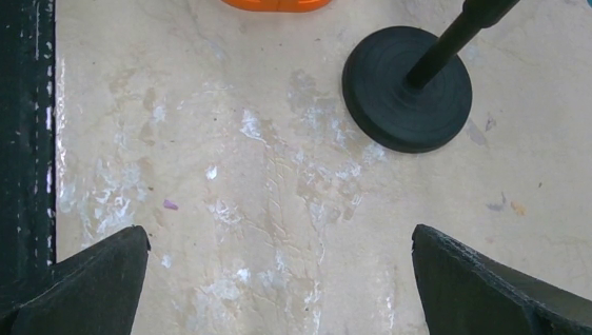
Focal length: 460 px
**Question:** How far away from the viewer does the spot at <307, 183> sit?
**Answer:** Approximately 0.347 metres.

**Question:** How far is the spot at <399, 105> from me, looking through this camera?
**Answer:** Approximately 0.366 metres.

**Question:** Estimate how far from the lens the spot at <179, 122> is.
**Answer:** Approximately 0.341 metres.

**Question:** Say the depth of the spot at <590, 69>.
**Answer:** Approximately 0.438 metres.

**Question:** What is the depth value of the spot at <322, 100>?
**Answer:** Approximately 0.370 metres.

